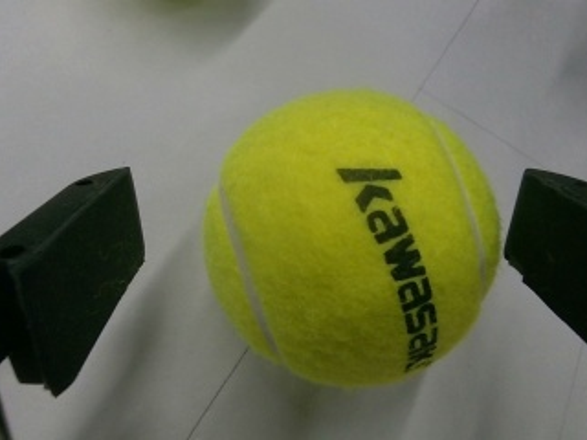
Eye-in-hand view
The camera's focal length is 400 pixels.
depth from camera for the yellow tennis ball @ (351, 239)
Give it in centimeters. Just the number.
6.3
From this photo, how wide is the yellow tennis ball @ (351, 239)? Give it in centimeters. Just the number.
5.4
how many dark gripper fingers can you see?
there are two gripper fingers in view.
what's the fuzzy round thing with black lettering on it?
a tennis ball
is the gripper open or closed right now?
it's open
